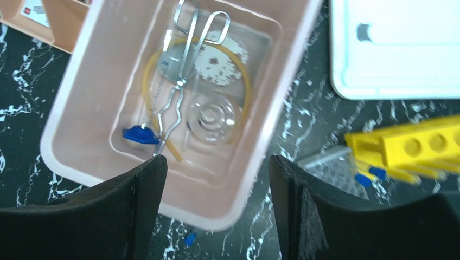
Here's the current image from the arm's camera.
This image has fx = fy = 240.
Does the yellow tube near 179,40 appear on the left or right relative to the tool tip? Use a full sentence.
Answer:
From the hand's current position, the yellow tube near 179,40 is to the left.
How far to go forward till I'm level with the yellow tube near 179,40? A rough figure will do. Use a full sentence.
Answer:
In the pointing direction, the distance still to close between the jaws and the yellow tube near 179,40 is 25 cm.
